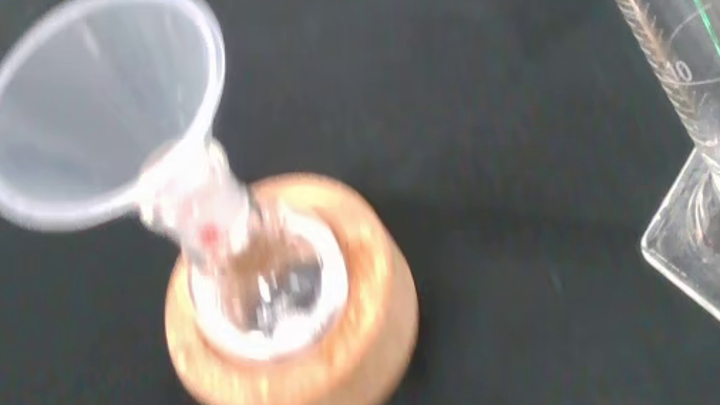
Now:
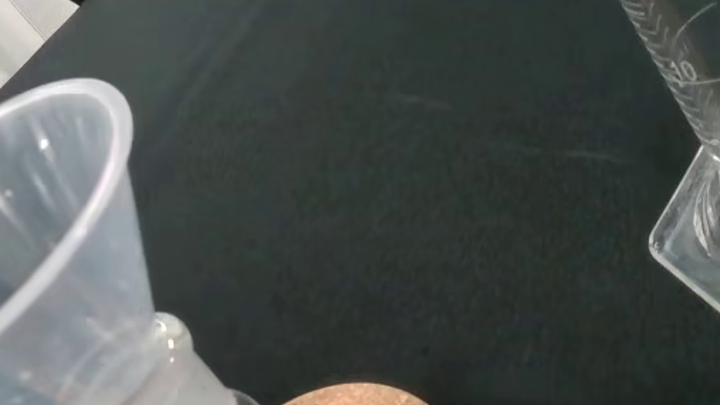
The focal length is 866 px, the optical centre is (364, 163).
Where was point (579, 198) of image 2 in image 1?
[467, 45]
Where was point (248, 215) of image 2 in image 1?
hidden
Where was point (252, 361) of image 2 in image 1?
hidden
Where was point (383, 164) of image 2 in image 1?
out of view
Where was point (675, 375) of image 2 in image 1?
[520, 183]
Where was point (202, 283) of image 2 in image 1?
hidden
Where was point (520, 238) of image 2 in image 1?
[420, 73]
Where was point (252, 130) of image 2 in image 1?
out of view
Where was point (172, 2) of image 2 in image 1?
out of view
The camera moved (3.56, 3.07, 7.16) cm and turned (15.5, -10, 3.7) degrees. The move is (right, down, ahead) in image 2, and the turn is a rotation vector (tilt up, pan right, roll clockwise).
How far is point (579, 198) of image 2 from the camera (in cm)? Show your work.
Match in image 1: (467, 45)
Lens distortion: small
Without the rotation = (467, 45) rotated by (-15.5, 10, -3.7) degrees = (625, 269)
Disparity in y = 269 - 198 = 71 px
Pixels from centre = 269 - 163 = 106 px
Depth = (focal length · move down - pixels from centre · move ahead) / disparity = (866 · 3.07 - 106 · 7.16) / 71 = (2658.62 - 758.96) / 71 = 1899.66 / 71 = 26.8 cm
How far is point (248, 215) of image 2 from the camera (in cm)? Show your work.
Match in image 1: hidden, so can't triangulate
Depth by eye ≈ 35.1 cm
